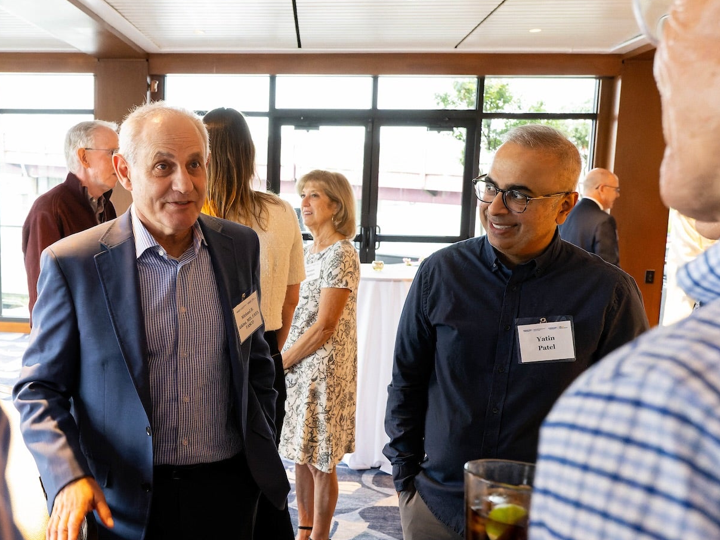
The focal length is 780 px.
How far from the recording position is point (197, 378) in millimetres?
2026

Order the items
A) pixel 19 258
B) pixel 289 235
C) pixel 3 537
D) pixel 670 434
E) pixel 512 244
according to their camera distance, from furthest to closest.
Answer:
pixel 19 258 → pixel 289 235 → pixel 512 244 → pixel 670 434 → pixel 3 537

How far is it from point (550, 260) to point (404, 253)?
7.23 metres

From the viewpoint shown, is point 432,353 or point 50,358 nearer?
point 50,358

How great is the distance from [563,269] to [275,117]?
294 inches

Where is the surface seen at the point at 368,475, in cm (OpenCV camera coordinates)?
(4, 135, 514)

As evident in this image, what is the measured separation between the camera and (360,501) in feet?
15.3

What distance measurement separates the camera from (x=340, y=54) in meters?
9.29

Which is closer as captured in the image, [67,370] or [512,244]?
[67,370]

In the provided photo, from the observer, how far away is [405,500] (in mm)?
2417

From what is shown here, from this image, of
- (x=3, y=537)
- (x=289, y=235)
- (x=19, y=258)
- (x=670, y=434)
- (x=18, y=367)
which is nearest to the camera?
(x=3, y=537)

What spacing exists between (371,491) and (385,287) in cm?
133

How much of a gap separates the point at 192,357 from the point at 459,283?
0.81 metres

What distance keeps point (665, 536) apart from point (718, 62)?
0.38m

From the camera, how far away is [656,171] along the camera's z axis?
30.7 ft

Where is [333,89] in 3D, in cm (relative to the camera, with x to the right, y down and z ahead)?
(-35, -215, 947)

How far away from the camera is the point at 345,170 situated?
945 cm

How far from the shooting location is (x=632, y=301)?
234 centimetres

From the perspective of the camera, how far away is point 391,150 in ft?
31.2

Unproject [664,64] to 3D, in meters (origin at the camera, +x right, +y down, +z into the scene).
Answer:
(0.26, -0.18, 0.75)

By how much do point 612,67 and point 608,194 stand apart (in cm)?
337

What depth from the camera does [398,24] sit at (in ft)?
25.7

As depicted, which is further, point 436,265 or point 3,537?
point 436,265
